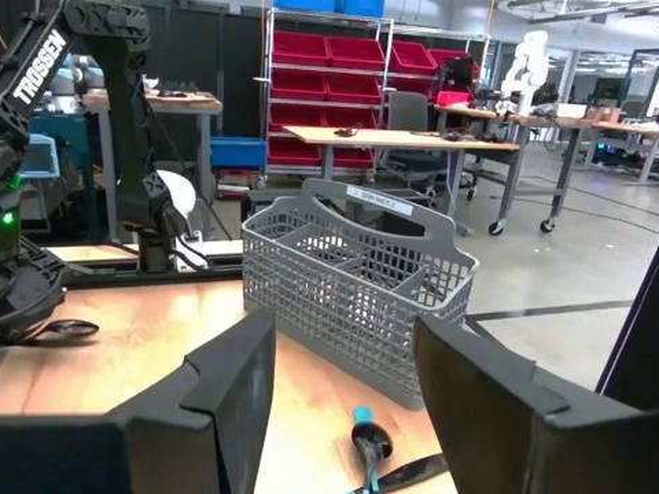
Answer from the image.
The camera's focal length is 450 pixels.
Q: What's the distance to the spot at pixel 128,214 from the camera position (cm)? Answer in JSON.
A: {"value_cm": 66}
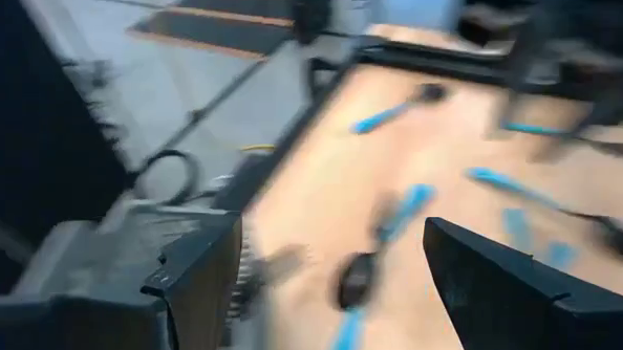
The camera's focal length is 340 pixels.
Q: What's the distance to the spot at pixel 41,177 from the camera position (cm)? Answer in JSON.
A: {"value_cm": 113}
